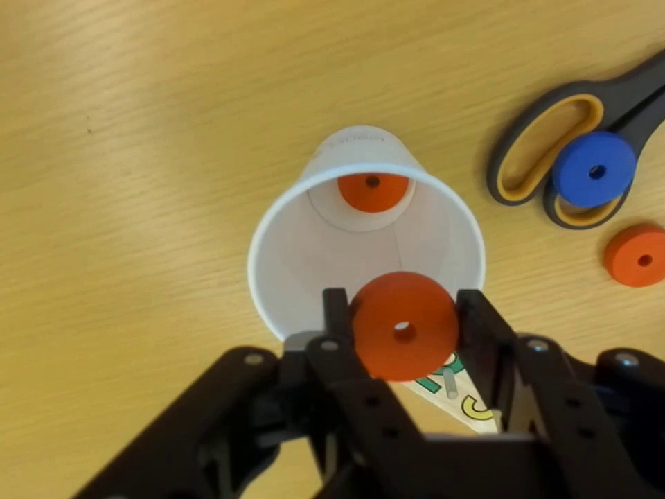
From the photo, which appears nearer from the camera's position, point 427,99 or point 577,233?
point 427,99

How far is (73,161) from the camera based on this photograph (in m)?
0.288

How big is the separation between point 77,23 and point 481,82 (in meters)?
0.205

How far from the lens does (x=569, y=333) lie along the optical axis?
0.331 m

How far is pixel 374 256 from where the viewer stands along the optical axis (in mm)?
266

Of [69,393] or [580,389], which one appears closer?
[580,389]

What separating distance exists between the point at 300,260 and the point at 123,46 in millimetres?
144

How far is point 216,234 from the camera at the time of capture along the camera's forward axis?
0.307m

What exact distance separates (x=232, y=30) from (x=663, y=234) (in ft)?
0.825

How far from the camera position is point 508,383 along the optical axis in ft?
0.421

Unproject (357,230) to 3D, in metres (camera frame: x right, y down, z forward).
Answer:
(0.014, -0.010, 0.281)

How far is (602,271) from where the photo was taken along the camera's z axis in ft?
1.010

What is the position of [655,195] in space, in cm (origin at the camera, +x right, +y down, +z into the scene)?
(17.5, -2.9, 28.4)

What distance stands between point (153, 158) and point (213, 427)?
223 millimetres

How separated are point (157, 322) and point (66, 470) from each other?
0.640ft

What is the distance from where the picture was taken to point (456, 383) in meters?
0.338

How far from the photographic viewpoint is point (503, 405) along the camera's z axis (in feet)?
0.435

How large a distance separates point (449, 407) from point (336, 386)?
0.274 metres

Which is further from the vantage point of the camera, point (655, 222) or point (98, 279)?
point (98, 279)

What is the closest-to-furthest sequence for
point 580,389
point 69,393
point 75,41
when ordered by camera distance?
point 580,389, point 75,41, point 69,393

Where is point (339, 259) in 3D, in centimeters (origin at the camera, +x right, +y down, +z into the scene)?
(0.4, 0.5, 26.2)

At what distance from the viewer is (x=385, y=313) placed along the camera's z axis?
15.8cm

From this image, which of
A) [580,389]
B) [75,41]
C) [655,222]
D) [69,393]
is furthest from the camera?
[69,393]
